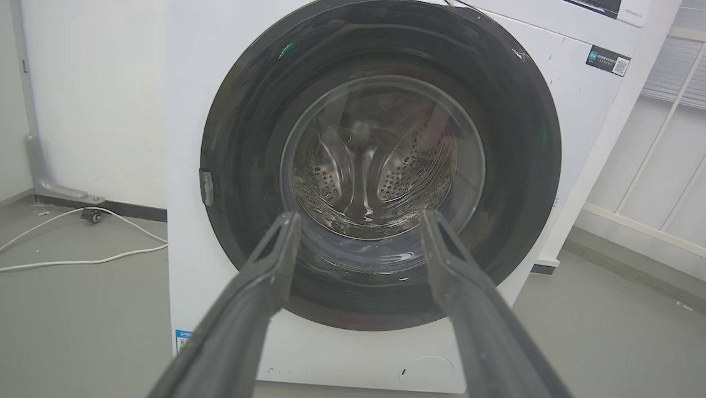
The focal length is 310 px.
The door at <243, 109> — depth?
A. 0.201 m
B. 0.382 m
B. 0.382 m

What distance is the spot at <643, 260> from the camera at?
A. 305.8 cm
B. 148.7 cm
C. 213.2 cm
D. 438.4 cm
B. 148.7 cm

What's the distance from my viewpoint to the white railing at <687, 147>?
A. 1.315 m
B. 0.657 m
A. 1.315 m

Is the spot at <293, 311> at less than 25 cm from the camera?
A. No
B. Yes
A. No

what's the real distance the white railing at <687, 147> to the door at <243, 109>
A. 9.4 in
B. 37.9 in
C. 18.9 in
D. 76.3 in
D. 76.3 in

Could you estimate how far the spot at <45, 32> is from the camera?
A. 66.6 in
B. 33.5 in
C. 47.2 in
B. 33.5 in

